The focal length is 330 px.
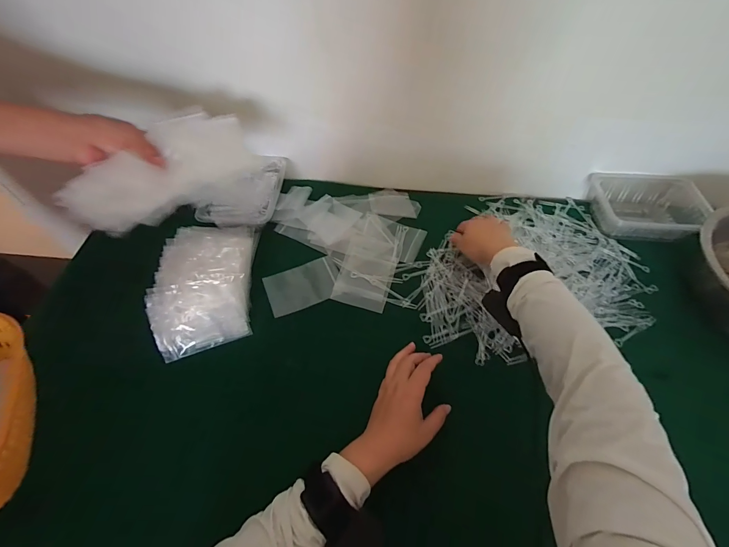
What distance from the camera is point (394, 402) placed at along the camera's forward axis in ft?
1.286

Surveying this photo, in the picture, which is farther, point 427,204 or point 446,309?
point 427,204

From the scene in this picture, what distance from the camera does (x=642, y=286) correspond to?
1.787 ft

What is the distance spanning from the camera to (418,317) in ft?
1.676

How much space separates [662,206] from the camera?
627 mm

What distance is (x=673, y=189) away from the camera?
60.6 centimetres

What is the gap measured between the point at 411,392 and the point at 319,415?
6.83 inches

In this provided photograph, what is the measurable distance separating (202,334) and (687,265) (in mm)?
757

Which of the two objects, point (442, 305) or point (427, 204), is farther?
point (427, 204)

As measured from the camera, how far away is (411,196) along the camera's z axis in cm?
66.4

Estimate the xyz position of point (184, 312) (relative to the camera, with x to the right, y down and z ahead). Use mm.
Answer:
(-256, 56, 476)

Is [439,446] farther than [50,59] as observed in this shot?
No

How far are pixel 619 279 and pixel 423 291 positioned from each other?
1.076 ft

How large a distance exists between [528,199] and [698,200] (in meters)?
0.272

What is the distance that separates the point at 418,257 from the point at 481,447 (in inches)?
11.73

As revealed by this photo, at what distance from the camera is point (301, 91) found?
23.96 inches

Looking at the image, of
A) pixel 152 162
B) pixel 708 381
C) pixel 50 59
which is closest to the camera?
pixel 152 162

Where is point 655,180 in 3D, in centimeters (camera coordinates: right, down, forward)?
(53.0, -16.9, 60.8)

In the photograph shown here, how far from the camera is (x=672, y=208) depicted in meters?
0.618

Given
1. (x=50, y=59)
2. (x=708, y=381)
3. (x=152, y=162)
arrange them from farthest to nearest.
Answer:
(x=50, y=59), (x=708, y=381), (x=152, y=162)

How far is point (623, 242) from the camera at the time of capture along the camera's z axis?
0.606 m

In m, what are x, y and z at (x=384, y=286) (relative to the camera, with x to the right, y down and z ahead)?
(0.033, 0.021, 0.545)

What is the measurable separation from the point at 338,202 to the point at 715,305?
61.5 centimetres
